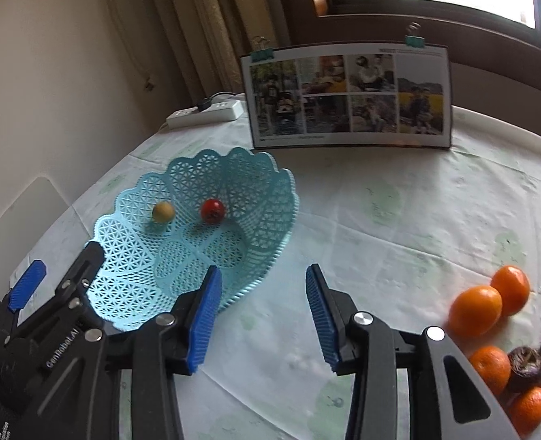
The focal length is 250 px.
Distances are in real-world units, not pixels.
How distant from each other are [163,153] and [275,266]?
0.351 metres

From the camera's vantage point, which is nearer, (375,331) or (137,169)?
(375,331)

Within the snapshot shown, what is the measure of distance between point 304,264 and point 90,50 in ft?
2.831

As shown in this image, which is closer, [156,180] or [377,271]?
[377,271]

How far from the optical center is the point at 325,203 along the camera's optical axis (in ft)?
0.838

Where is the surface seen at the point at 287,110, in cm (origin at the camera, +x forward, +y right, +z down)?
(31.9, 2.4, -15.0)

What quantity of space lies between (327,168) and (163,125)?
465mm

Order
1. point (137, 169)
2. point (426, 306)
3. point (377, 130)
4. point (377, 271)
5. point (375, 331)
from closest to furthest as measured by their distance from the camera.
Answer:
point (375, 331) < point (426, 306) < point (377, 271) < point (377, 130) < point (137, 169)

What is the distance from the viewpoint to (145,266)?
237 millimetres

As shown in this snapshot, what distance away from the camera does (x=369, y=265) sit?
19.4 cm

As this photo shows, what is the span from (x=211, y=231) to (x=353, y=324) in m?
0.205

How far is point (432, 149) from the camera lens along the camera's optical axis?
0.904 ft

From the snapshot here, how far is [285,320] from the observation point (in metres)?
0.179

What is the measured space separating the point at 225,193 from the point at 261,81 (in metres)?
0.169

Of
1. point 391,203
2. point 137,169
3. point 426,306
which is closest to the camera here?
point 426,306

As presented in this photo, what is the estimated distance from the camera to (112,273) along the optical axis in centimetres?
20.7

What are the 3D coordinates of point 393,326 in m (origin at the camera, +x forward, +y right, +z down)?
(0.153, 0.089, 0.078)

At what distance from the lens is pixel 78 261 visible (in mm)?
123

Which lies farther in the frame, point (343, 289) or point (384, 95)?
point (384, 95)

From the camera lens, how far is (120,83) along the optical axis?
2.044ft

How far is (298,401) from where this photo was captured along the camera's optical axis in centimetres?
13.3

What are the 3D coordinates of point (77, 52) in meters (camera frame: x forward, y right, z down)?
(0.453, -0.594, -0.505)

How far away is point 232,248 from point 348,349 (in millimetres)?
177
